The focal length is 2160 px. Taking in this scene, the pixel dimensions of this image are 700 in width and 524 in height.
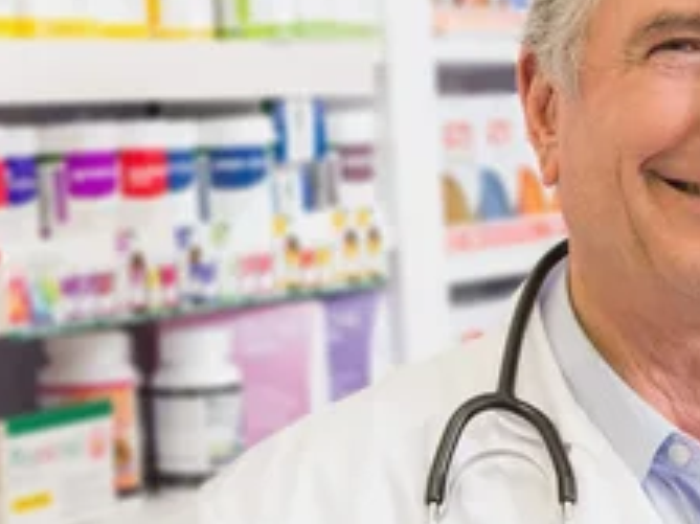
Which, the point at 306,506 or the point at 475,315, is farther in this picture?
the point at 475,315

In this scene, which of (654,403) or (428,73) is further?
(428,73)

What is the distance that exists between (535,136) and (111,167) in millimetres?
702

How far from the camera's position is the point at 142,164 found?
8.32 feet

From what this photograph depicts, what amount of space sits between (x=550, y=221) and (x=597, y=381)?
1.32m

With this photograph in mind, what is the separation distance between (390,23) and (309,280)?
0.38 m

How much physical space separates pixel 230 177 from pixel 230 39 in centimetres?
19

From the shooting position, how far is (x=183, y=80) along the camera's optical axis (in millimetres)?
2576

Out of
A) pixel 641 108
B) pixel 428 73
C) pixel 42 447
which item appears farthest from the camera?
pixel 428 73

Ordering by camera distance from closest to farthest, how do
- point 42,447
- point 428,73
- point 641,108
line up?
point 641,108 < point 42,447 < point 428,73

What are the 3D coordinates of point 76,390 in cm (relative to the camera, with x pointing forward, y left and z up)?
(260, 33, -16)

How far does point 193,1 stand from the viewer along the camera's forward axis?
2629mm

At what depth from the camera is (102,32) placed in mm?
2506

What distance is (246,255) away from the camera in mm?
2649

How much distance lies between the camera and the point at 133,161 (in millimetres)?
2531

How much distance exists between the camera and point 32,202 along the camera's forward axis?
245cm

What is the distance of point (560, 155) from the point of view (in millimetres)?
1919

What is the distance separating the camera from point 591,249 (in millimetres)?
1887

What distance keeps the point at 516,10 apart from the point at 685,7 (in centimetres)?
140

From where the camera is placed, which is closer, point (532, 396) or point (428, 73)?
point (532, 396)

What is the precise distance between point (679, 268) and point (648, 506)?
0.21 m

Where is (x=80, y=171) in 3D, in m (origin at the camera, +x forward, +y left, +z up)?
(2.49, 0.31, 0.10)

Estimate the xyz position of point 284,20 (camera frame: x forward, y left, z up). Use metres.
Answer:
(2.71, 0.08, 0.30)
